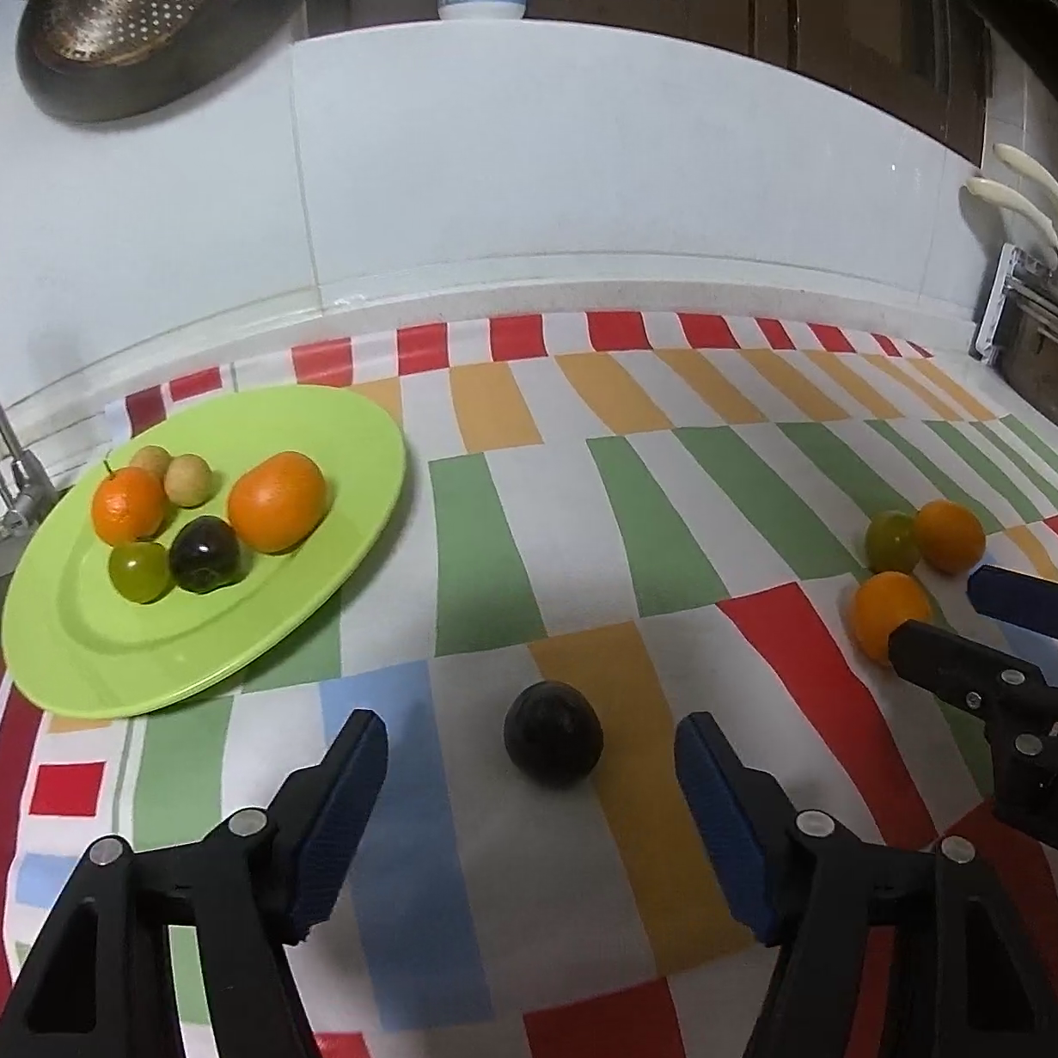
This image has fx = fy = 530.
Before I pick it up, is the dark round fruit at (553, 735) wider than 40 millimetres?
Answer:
No
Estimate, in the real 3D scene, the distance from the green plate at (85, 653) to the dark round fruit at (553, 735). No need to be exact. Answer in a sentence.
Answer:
As the crow flies, the green plate at (85, 653) to the dark round fruit at (553, 735) is 184 millimetres.
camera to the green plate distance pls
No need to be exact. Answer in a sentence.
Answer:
The depth at the green plate is 153 millimetres.
